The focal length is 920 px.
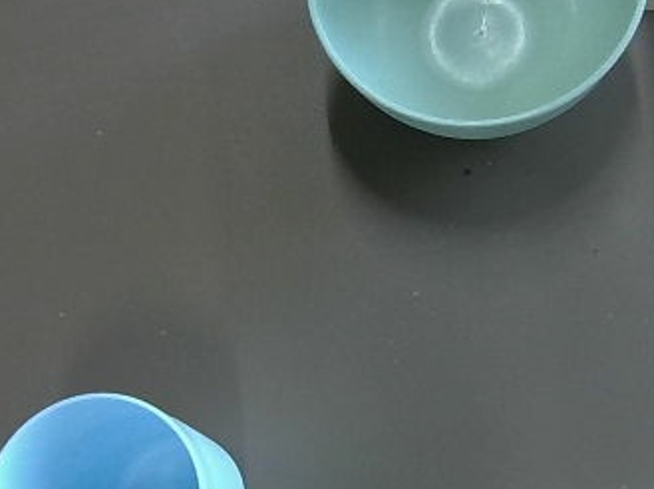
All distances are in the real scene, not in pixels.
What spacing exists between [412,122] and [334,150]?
2.57 inches

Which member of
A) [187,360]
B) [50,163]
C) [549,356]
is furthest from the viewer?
[50,163]

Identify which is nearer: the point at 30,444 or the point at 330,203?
the point at 30,444

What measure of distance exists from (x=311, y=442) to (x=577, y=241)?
0.140 metres

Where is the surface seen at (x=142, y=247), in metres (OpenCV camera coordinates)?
(-0.081, 0.002, 0.417)

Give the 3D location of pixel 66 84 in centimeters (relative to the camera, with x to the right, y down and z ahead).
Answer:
(-12.0, -7.4, 44.5)

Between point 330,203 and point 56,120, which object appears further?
point 56,120

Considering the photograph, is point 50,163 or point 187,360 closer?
point 187,360

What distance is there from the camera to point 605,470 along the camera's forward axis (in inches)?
13.96

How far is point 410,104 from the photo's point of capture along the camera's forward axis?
38.6 centimetres

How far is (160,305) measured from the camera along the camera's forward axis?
40.9cm

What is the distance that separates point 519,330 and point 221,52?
18.8 centimetres

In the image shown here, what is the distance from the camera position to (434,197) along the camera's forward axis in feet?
1.303

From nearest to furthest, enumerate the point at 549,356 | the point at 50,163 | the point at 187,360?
the point at 549,356
the point at 187,360
the point at 50,163

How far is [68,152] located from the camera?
43.6 centimetres

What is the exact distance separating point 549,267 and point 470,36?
0.108 m

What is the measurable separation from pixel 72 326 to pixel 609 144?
0.808 ft

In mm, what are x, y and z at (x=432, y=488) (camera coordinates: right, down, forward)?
(42, 98, 366)

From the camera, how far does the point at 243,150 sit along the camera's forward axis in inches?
16.54

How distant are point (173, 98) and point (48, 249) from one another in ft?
0.288

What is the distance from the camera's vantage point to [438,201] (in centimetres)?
39.6

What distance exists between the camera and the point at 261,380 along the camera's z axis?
39.1 centimetres

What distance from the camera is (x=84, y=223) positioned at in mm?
425
